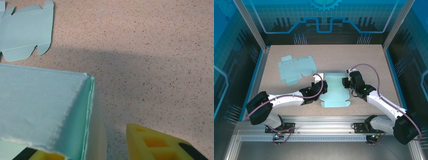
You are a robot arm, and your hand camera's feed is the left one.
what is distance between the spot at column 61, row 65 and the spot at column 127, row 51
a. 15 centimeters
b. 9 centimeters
a

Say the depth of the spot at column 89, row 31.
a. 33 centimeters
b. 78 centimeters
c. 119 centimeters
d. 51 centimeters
a

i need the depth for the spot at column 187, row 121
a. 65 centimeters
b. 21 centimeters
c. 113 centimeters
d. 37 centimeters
b

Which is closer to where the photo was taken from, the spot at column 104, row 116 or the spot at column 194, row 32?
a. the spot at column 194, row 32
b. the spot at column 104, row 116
b

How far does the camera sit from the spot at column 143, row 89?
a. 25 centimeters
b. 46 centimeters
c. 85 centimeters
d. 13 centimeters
a

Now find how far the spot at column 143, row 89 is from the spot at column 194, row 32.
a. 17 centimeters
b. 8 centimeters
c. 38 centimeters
a

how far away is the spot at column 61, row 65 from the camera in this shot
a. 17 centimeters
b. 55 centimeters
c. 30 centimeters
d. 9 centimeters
c

